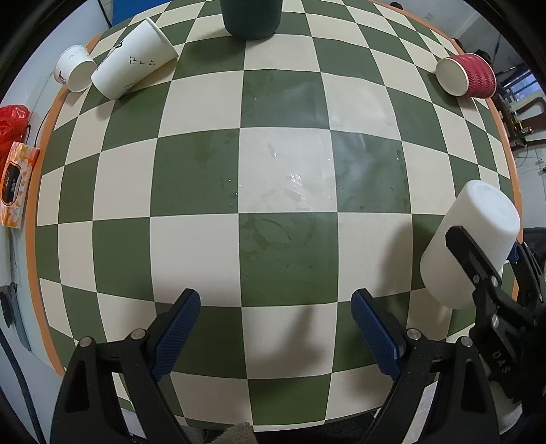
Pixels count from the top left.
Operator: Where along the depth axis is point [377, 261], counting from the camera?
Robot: I'd estimate 6.6 in.
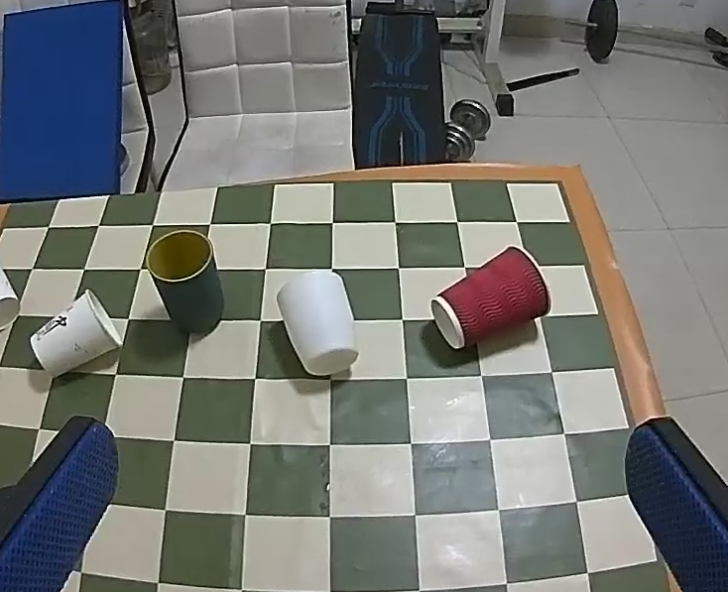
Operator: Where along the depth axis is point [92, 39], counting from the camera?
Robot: I'd estimate 45.9 in.
